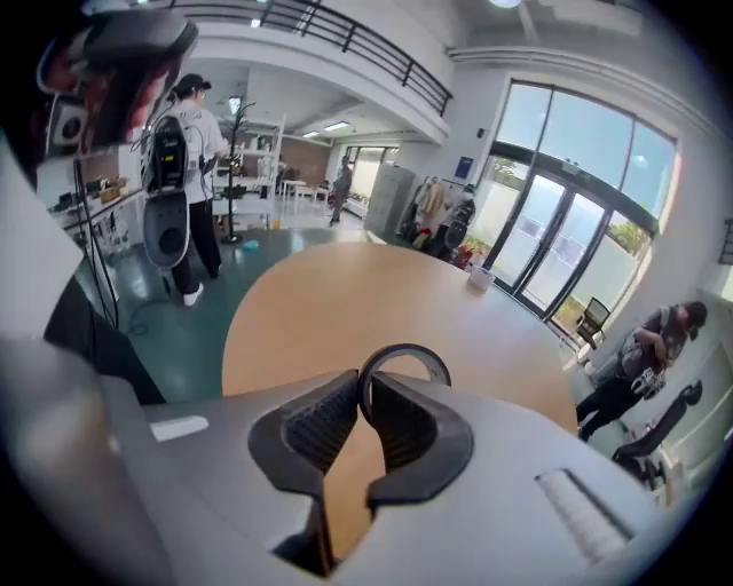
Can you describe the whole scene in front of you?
A gripper with black, textured fingers reaches over a rounded wooden table in a bright, high-ceilinged room with a railed upper level. Several people are standing around the room, including one in a white T-shirt and black cap on the left and one looking down on the right. Tall glass doors and windows let in daylight, and there are chairs, shelves and hanging clothes in the background.

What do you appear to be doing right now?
I seem to be holding a dark ring-shaped object between my gripper fingers above the table.

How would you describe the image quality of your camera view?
Bright, with strong fisheye distortion, dark corners and some softness.

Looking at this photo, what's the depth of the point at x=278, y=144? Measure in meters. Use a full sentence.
Measured from the camera, the point at x=278, y=144 is 1.74m away.

